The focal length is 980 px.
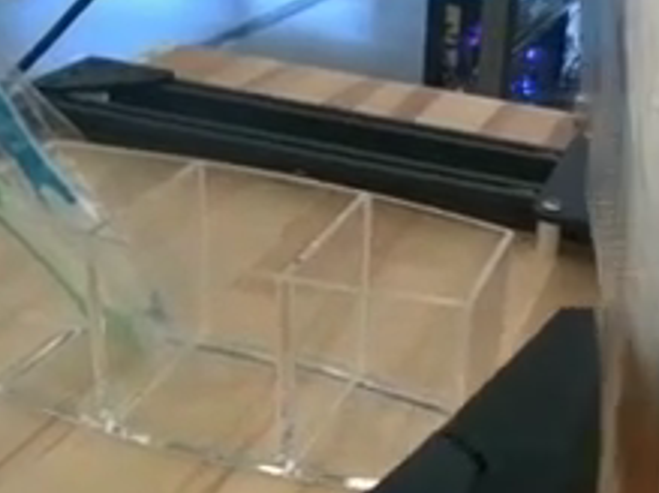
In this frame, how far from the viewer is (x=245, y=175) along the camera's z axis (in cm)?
56.7

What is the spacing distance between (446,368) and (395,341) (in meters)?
0.03

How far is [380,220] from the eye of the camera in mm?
519

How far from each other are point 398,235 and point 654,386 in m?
0.41

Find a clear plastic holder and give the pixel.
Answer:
(245, 320)

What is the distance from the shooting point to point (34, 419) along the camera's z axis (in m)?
0.39

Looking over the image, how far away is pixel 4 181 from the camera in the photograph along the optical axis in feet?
1.17

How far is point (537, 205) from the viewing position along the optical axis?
487mm

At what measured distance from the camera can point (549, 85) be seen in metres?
2.32

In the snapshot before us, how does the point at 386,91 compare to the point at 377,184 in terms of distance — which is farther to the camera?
the point at 386,91

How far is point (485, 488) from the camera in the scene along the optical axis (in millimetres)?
66

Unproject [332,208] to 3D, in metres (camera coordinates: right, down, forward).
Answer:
(0.004, -0.020, 0.530)

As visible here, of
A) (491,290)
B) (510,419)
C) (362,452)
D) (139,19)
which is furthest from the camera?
(139,19)

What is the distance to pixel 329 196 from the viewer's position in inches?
21.45

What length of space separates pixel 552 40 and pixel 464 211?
6.390 ft

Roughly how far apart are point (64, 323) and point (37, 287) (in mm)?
35

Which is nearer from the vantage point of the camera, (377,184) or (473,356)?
(473,356)

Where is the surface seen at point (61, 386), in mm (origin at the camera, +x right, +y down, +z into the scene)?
(-95, 51, 400)
